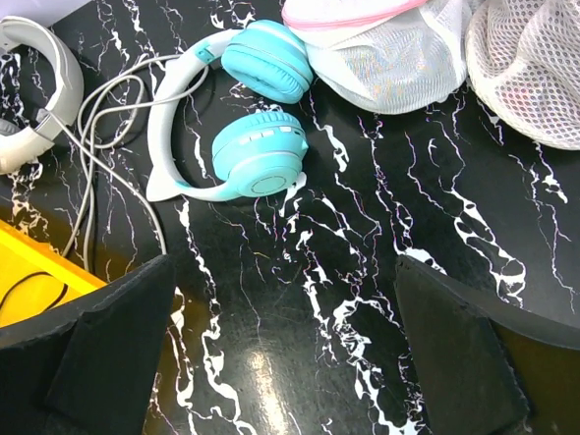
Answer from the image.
Range to pixel 28,62?
A) 52.9 cm
B) 233.0 cm
C) 489.1 cm
D) 111.0 cm
Answer: A) 52.9 cm
Is pixel 23,217 further away from the camera than pixel 2,345?
A) Yes
B) No
Answer: A) Yes
How far away does pixel 163,22 sit from the point where this was shot?
A) 47.2 cm
B) 29.1 cm
Answer: A) 47.2 cm
How much distance separates the camera from pixel 491,160?
A) 33.8 cm
B) 68.6 cm
Answer: A) 33.8 cm
Compute the depth of pixel 205,381 in camera coordinates.
A) 37.8 cm
B) 17.9 cm
Answer: A) 37.8 cm
